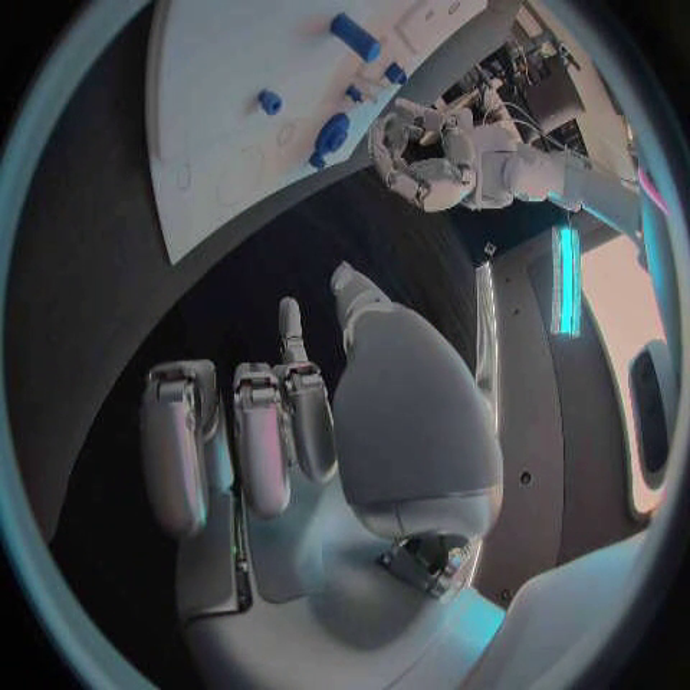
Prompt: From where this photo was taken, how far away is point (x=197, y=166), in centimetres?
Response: 10.0 cm.

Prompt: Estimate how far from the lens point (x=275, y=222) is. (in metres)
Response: 0.341 m.

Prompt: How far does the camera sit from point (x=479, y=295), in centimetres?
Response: 254.4 cm.

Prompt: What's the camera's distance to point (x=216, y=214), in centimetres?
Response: 16.8 cm.

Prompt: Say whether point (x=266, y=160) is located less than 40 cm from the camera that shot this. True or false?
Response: True.

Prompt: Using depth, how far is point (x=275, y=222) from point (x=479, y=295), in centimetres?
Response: 323.2 cm.

